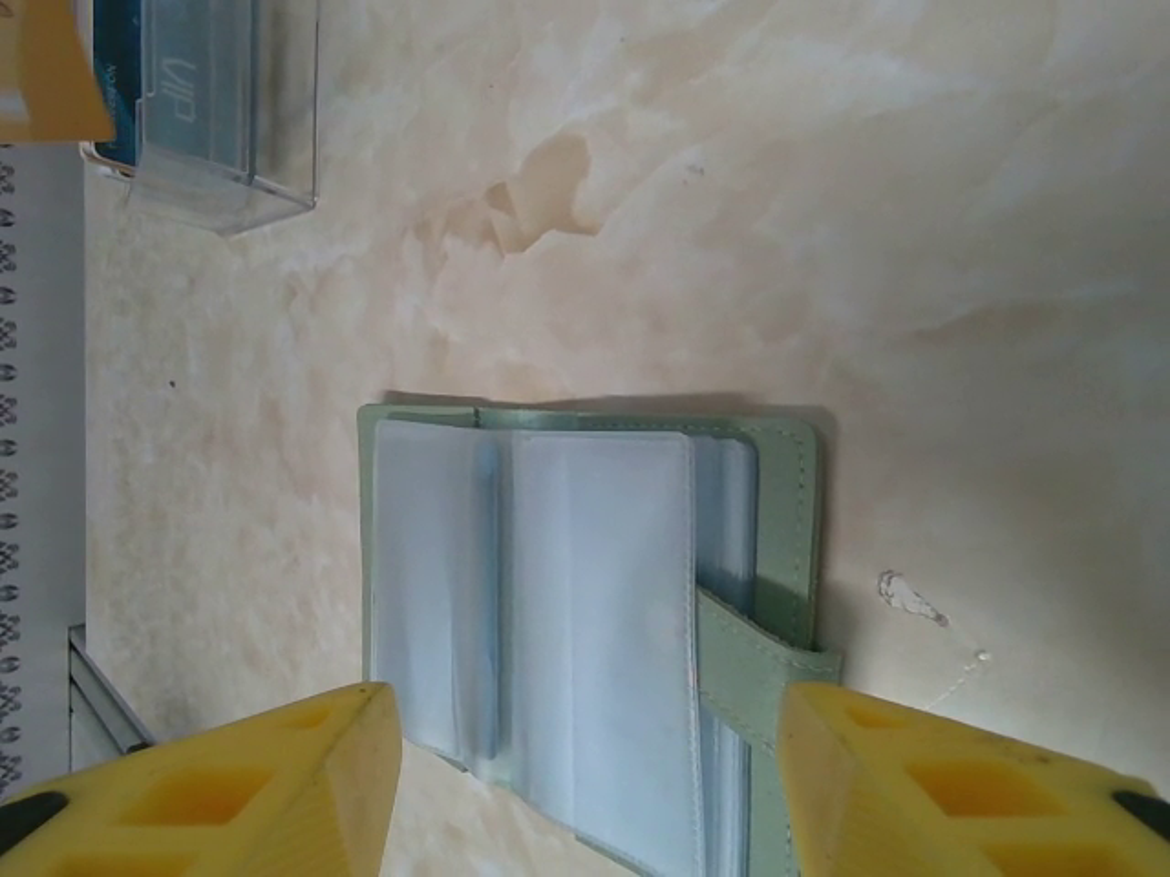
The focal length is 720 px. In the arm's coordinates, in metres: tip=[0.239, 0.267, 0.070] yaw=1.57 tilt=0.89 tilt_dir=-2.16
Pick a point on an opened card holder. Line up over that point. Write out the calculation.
Opened card holder: at (585, 605)
Spot straight below the gripper: (782, 643)
Gap right in the image ≈ -0.050 m
Gap up in the image ≈ -0.001 m
Image right, in the arm's axes = (cos(yaw), sin(yaw)) = (cos(1.57), sin(1.57)) = (0.001, 1.000)
Image up, in the arm's axes = (-sin(yaw), cos(yaw)) = (-1.000, 0.001)
Move = gap right × image right + gap up × image up = -0.050 × (0.001, 1.000) + (-0.001) × (-1.000, 0.001) = (0.001, -0.050) m
New position = tip + move = (0.239, 0.267) + (0.001, -0.050) = (0.240, 0.217) m
Distance to move = √(0.001² + (-0.050)²) = 0.050 m
Lined up already (within 0.02 m)? 0.050 ≥ 0.02, so no
